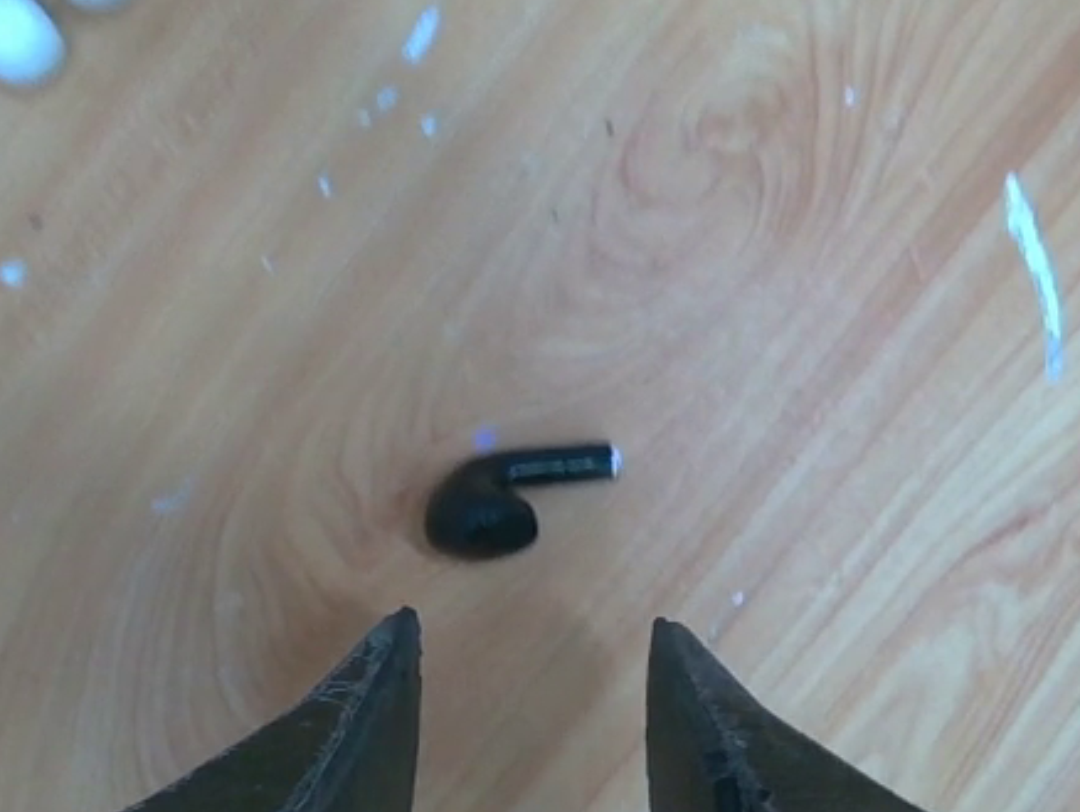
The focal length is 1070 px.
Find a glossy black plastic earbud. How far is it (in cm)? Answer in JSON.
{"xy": [477, 519], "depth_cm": 16.4}
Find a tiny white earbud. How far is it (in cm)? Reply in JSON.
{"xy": [6, 33], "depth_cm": 14.4}
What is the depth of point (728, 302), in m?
0.17
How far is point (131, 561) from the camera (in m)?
0.16
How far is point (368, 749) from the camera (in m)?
0.10
